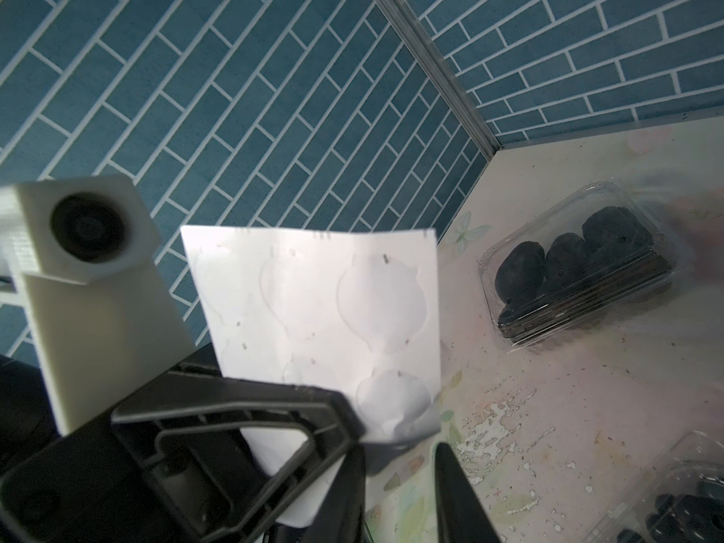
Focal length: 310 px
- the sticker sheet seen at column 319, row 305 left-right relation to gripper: left
